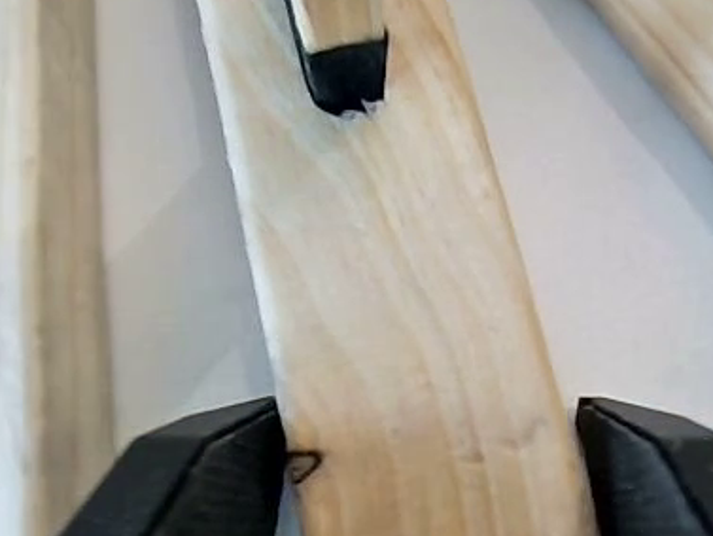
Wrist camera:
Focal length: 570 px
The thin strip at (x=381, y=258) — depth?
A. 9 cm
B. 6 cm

A

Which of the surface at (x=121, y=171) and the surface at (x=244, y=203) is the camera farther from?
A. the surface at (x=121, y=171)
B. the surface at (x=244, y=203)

A

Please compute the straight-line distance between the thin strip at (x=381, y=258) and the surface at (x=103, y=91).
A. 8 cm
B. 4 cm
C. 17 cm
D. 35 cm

A

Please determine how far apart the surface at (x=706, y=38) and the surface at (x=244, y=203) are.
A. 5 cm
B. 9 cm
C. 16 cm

B

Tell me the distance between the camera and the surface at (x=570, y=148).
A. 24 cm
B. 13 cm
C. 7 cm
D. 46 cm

B

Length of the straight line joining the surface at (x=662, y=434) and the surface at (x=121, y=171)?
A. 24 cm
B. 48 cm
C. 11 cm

C

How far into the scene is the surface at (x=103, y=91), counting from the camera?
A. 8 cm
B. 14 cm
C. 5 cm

B

